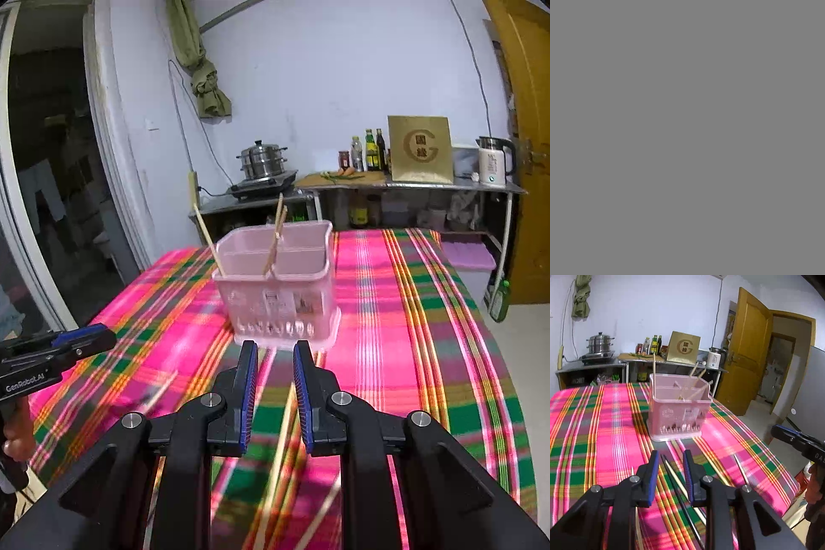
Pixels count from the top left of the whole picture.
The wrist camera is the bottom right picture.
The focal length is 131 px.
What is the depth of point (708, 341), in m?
1.522
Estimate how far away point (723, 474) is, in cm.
26.2
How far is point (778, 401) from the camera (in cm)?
222.9
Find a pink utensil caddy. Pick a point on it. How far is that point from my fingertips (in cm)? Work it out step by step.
Where the fingertips would meet: pixel (669, 454), depth ~ 13.1 cm
Pink utensil caddy: pixel (680, 414), depth ~ 30.0 cm
Ahead = object depth - fingertip depth = 30.0 - 13.1 = 16.9 cm
Right of the fingertips ~ 2.5 cm
Down from the fingertips ~ -4.7 cm
Distance = sqrt(ahead**2 + right**2 + down**2) = sqrt(16.9**2 + 2.5**2 + (-4.7)**2) = 17.7 cm
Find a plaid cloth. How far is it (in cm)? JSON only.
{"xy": [587, 433], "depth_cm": 29.5}
